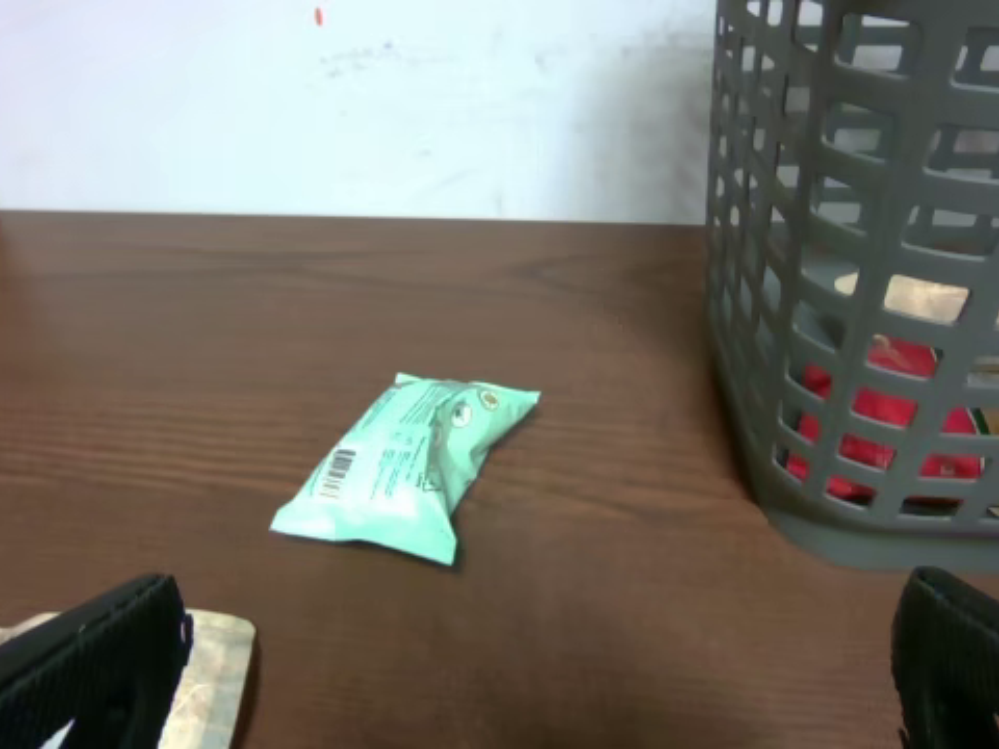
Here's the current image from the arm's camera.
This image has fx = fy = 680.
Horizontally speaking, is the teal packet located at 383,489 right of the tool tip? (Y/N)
N
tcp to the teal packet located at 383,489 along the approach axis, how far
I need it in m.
approx. 0.17 m
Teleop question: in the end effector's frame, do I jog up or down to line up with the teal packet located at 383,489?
down
